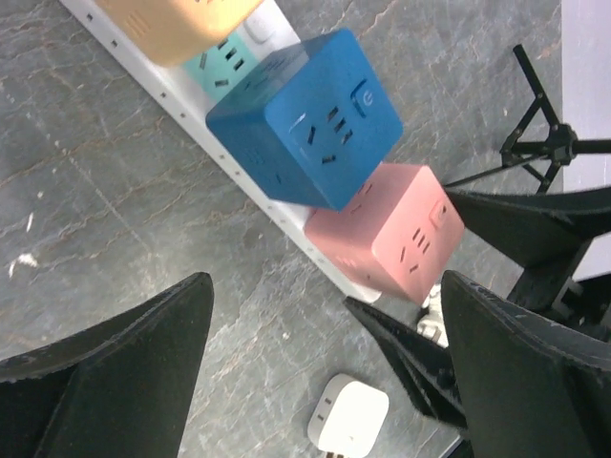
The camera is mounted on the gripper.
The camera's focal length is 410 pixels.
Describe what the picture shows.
Colourful cube-shaped blocks sit along a white strip on a grey speckled surface, with black gripper parts around them.

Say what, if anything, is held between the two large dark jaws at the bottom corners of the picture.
Nothing is held between those two jaws.

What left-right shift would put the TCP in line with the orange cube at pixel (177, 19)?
left: 0.051 metres

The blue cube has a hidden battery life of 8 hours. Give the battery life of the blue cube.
8 hours

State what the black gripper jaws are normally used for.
Grasping and holding objects

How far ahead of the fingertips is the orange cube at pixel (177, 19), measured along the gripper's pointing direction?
0.067 metres

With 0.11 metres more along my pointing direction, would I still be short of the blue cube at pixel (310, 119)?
no

